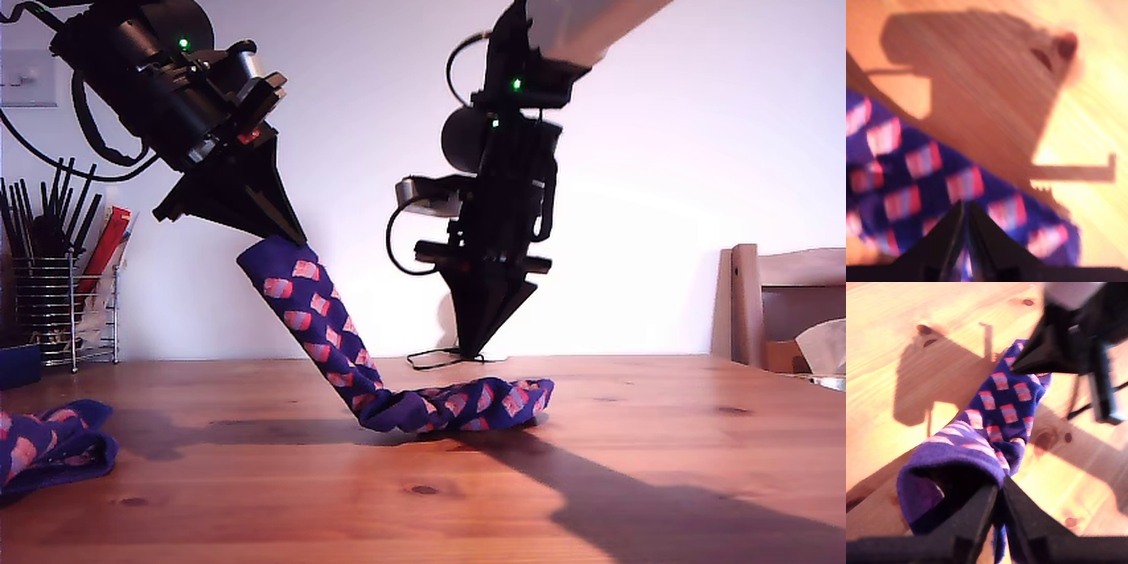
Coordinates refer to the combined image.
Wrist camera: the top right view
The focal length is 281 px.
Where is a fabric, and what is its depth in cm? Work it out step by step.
Location: (913, 180)
Opposite edges: (865, 242), (927, 136)
Apparent size = sqrt((927 - 865)^2 + (242 - 136)^2) = 123 px
Real size: about 7.3 cm
Depth = focal length * real size / apparent size = 281 * 7.3 / 123 = 16.7 cm
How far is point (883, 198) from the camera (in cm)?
16.4
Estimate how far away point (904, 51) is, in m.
0.181
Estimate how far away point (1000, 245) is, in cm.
8.9
